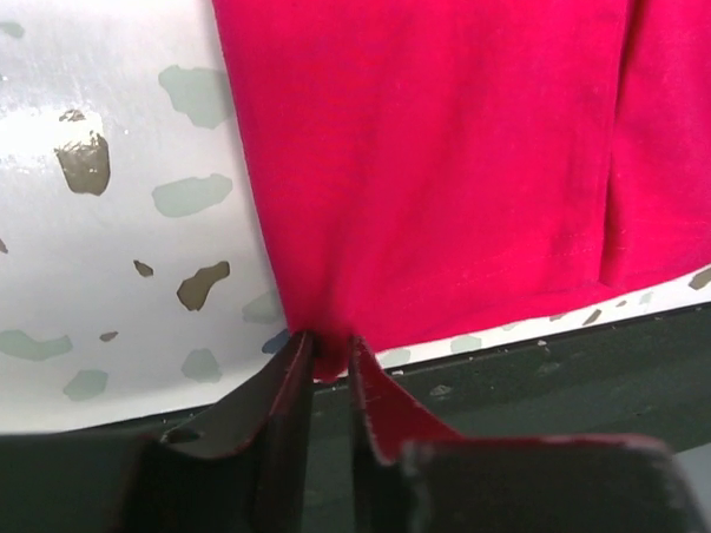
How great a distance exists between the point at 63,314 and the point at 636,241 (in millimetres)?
196

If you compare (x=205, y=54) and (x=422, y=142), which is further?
(x=422, y=142)

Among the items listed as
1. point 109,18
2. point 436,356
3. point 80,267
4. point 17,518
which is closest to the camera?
point 17,518

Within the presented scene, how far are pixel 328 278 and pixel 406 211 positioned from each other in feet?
0.103

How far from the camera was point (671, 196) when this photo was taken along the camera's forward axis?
169 millimetres

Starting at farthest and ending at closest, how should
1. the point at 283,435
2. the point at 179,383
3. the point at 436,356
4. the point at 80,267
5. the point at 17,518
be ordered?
the point at 436,356 > the point at 179,383 > the point at 80,267 > the point at 283,435 > the point at 17,518

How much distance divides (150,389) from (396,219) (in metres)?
0.097

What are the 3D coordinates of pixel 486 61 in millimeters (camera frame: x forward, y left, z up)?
(124, -36, 56)

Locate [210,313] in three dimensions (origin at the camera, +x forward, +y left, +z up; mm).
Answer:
(143, 45, -15)

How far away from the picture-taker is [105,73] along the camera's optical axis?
0.105 meters

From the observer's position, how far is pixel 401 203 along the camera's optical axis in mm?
139

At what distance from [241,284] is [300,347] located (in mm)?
30

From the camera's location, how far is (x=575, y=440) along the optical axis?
0.111 ft

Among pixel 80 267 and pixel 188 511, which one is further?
pixel 80 267

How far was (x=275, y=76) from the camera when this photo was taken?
11.2 cm

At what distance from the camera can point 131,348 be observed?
140mm

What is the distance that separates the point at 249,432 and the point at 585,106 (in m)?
0.134

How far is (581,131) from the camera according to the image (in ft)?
0.476

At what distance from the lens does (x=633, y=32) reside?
0.134 m

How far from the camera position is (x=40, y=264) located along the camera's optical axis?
0.394 ft

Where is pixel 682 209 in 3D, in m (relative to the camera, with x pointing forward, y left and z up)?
(0.174, -0.125, 0.022)

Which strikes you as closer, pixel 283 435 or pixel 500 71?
pixel 283 435
